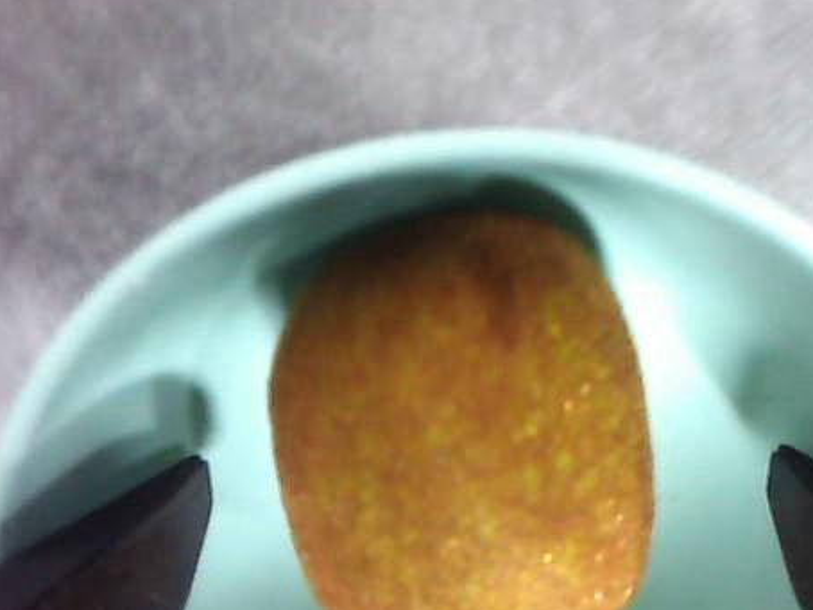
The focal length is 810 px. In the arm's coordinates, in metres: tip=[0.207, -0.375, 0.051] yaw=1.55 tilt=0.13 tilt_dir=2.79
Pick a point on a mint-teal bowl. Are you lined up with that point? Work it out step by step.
Mint-teal bowl: pixel (803, 258)
Spot straight below the gripper: (500, 473)
Gap right in the image ≈ 0.045 m
Gap up in the image ≈ 0.032 m
Image right, in the arm's axes = (cos(yaw), sin(yaw)) = (cos(1.55), sin(1.55)) = (0.021, 1.000)
Image up, in the arm's axes = (-sin(yaw), cos(yaw)) = (-1.000, 0.021)
Move = gap right · image right + gap up · image up = 0.045 · (0.021, 1.000) + 0.032 · (-1.000, 0.021) = (-0.031, 0.046) m
New position = tip + move = (0.207, -0.375) + (-0.031, 0.046) = (0.176, -0.329) m
Length of the move = √((-0.031)² + 0.046²) = 0.055 m
Lined up (within 0.02 m)? 0.055 ≥ 0.02, so no
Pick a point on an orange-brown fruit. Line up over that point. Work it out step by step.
Orange-brown fruit: pixel (461, 439)
Spot straight below the gripper: (500, 473)
Gap right in the image ≈ -0.005 m
Gap up in the image ≈ 0.013 m
Image right, in the arm's axes = (cos(yaw), sin(yaw)) = (cos(1.55), sin(1.55)) = (0.021, 1.000)
Image up, in the arm's axes = (-sin(yaw), cos(yaw)) = (-1.000, 0.021)
Move = gap right · image right + gap up · image up = -0.005 · (0.021, 1.000) + 0.013 · (-1.000, 0.021) = (-0.013, -0.005) m
New position = tip + move = (0.207, -0.375) + (-0.013, -0.005) = (0.194, -0.380) m
Length of the move = √((-0.013)² + (-0.005)²) = 0.014 m
Already lined up (within 0.02 m)? 0.014 < 0.02, so yes
